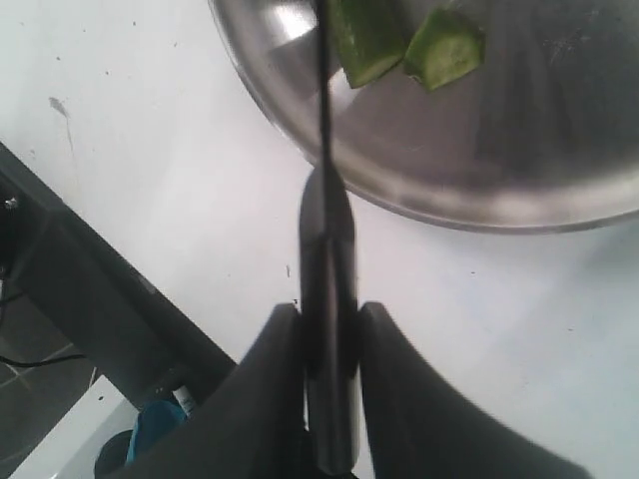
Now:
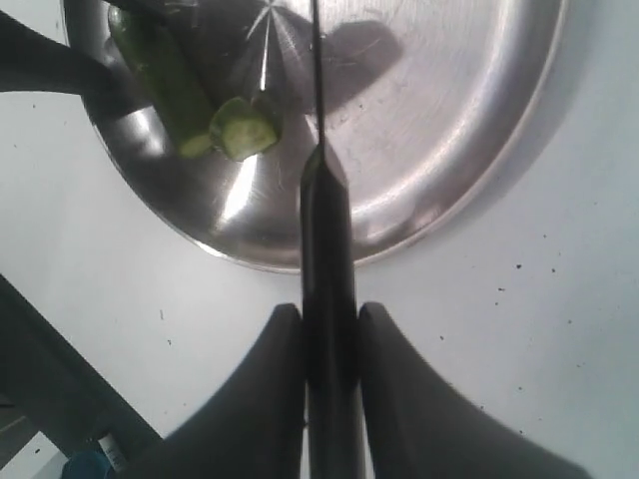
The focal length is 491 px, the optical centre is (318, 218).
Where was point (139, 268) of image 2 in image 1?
[262, 219]
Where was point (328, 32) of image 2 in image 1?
out of view
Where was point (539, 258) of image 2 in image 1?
out of view
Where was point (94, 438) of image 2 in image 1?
[166, 389]
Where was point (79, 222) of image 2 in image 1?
[187, 164]
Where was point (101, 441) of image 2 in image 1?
[175, 392]
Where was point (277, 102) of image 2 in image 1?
[484, 15]
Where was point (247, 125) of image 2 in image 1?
[453, 43]
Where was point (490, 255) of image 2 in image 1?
out of view
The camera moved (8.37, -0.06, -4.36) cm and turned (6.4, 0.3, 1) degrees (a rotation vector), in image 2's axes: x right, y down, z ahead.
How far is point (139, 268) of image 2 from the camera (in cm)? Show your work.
In image 1: (262, 219)
Lens distortion: small
Corrected for the turn = (262, 219) rotated by (-6.4, -0.3, -1) degrees = (260, 275)
Parallax in x = 260 − 139 = 121 px
Pixels from centre = 260 − 318 = -58 px
Depth = (focal length × move right − pixels from centre × move ahead) ÷ parallax = (491 × 8.37 − (-58) × (-4.36)) ÷ 121 = (4109.67 − 252.88) ÷ 121 = 3856.79 ÷ 121 = 31.9 cm
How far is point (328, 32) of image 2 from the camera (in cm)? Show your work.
In image 1: out of view, so can't triangulate
Depth ≈ 22.7 cm
